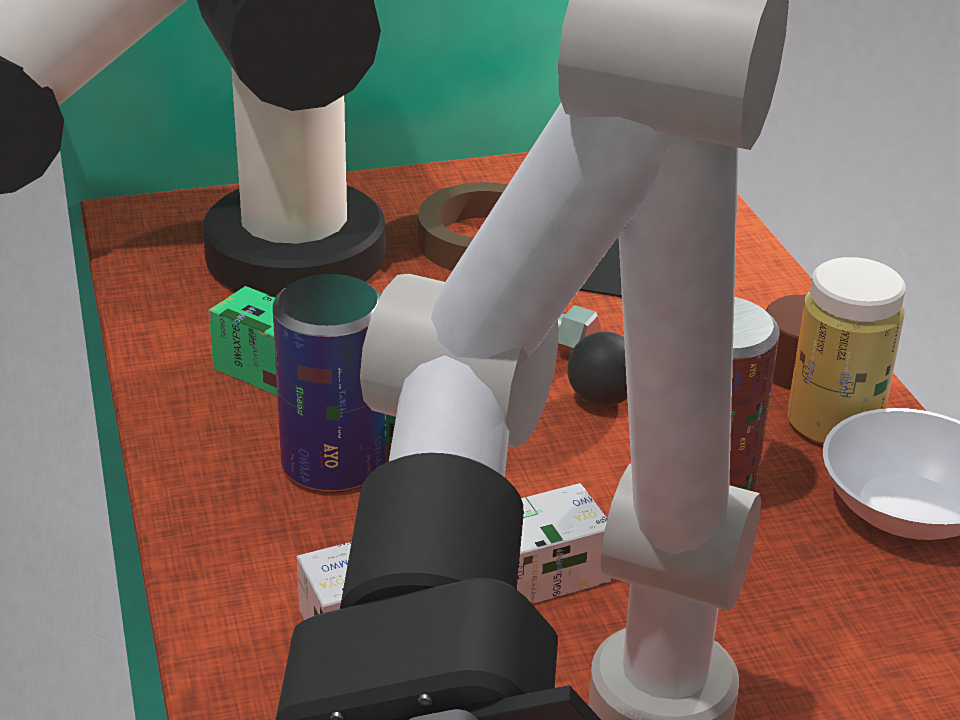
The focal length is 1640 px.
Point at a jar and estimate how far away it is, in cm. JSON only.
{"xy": [845, 344], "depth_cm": 101.1}
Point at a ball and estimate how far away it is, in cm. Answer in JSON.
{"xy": [599, 369], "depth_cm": 106.1}
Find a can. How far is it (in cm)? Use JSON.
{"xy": [325, 383], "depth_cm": 95.9}
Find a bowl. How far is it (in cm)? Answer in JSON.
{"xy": [899, 470], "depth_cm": 103.3}
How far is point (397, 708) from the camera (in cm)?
53.7
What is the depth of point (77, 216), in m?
1.319
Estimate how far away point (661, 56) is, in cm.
52.5
